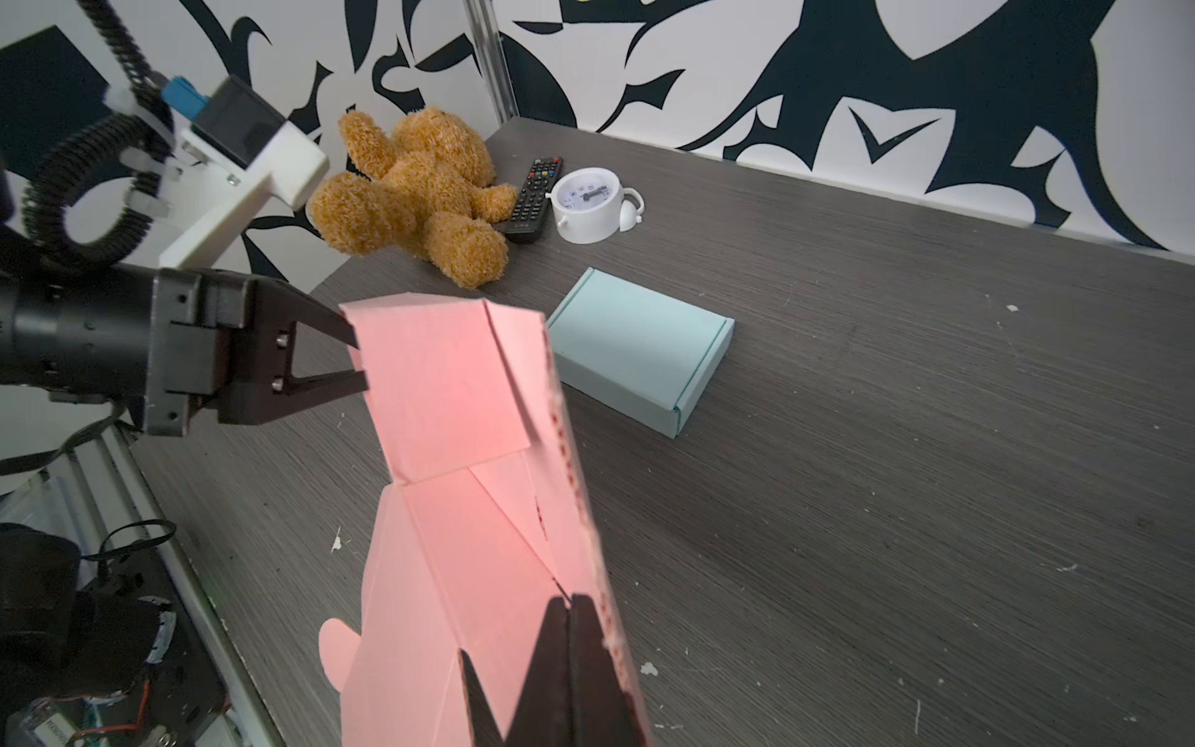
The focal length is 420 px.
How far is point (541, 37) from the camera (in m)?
0.650
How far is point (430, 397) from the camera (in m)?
0.111
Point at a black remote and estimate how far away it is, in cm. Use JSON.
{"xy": [520, 229], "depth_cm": 52.9}
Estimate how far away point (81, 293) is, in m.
0.178
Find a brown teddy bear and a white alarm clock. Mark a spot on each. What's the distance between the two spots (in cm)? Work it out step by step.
Brown teddy bear: pixel (425, 203), depth ≈ 50.1 cm
White alarm clock: pixel (591, 211), depth ≈ 49.0 cm
Difference in the image plane ≈ 19.9 cm
Depth difference = 50.1 - 49.0 = 1.1 cm
Total distance = √(difference in the image plane² + depth difference²) = √(19.9² + 1.1²) = 19.9 cm
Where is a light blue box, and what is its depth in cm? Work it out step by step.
Location: (641, 346)
Opposite edges: (560, 305), (708, 382)
Size in the image = √((708 - 560)² + (382 - 305)²) = 167 px
Physical size ≈ 15.7 cm
Distance = focal length × physical size / size in the image = 420 × 15.7 / 167 = 39.5 cm
